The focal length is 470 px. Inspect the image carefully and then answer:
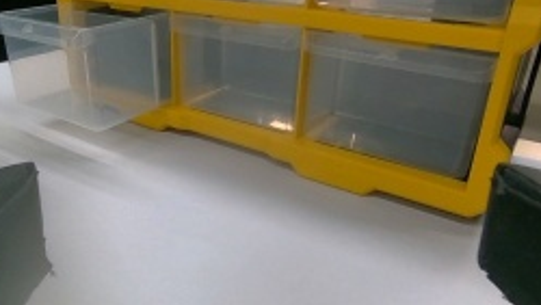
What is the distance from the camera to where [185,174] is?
34.8 cm

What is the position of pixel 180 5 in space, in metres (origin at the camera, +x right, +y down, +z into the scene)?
(-0.072, -0.117, 0.368)

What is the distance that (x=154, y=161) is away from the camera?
36.5cm

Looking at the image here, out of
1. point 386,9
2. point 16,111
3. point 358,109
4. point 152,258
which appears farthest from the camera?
point 16,111

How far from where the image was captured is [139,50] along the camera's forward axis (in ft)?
1.183

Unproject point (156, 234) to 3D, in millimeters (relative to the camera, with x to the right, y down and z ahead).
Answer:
(-69, 49, 277)

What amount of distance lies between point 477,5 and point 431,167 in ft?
0.337

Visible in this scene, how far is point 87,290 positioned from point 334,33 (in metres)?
0.217

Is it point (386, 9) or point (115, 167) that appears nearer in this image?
point (386, 9)

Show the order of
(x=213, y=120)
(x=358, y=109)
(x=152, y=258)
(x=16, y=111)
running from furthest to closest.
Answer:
(x=16, y=111) → (x=213, y=120) → (x=358, y=109) → (x=152, y=258)

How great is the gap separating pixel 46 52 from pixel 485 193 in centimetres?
31.5

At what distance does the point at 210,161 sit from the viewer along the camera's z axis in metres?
0.370

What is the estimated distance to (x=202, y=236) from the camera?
27.9 cm

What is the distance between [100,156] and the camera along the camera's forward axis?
0.368m

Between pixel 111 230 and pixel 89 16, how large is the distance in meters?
0.243

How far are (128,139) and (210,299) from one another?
209 millimetres

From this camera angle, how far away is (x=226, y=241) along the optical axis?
0.276 meters

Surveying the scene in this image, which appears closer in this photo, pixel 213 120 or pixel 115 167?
pixel 115 167

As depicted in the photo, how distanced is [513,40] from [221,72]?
0.207 m

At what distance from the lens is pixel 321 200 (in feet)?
1.069

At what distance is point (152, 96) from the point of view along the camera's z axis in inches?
15.28

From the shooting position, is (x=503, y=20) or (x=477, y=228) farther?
(x=477, y=228)

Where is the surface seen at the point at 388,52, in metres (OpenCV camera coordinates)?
(0.071, -0.061, 0.296)
